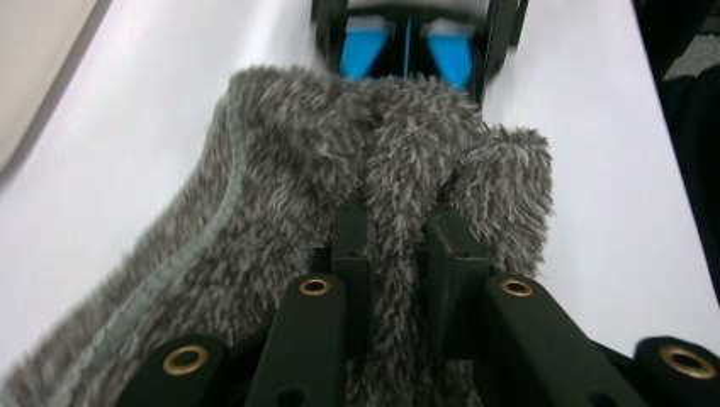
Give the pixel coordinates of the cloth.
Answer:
[294, 185]

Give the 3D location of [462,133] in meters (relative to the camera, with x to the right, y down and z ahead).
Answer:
(0.031, -0.022, 0.112)

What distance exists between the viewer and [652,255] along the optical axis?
0.142 m

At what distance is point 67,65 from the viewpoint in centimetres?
19.4

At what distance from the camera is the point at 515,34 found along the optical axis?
0.163 metres

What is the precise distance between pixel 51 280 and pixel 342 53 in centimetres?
15.4

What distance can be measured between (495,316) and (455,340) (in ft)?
0.053

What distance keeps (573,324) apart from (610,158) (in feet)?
0.423

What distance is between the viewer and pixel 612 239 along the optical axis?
0.145 m

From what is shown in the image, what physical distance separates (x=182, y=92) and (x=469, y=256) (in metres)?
0.171

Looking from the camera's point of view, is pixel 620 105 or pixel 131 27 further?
pixel 131 27

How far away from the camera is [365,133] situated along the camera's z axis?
0.117 m

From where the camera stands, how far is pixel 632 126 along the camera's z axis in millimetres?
165

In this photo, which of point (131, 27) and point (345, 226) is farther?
point (131, 27)

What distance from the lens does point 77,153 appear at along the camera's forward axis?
17.4 centimetres

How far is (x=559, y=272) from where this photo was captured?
0.141m

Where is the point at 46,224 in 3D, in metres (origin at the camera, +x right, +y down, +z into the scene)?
(-0.137, 0.009, 0.160)

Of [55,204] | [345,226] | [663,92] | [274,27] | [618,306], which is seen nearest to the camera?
[345,226]
